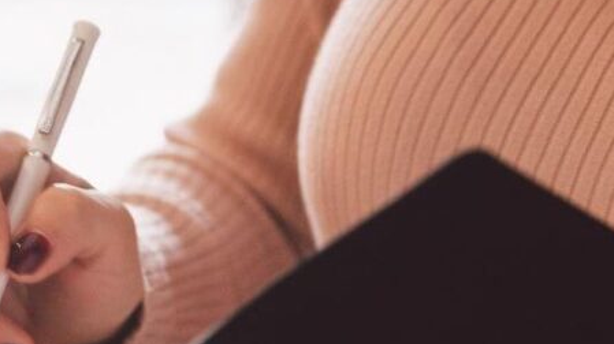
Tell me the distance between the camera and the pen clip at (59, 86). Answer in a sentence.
Looking through the camera, the pen clip at (59, 86) is about 0.732 m away.
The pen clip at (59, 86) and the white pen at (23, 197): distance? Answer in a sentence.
The 3D distance between the pen clip at (59, 86) and the white pen at (23, 197) comes to 0.041 m.
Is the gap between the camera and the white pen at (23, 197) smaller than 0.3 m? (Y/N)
N
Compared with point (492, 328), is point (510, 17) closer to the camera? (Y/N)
N
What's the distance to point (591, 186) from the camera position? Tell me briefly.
Along the camera's viewing axis, point (591, 186) is 0.839 m out.
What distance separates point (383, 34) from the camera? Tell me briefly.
The distance from the camera to point (383, 34) is 0.899 m.
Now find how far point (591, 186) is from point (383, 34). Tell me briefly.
From point (383, 34) to point (591, 186) it is 0.118 m.
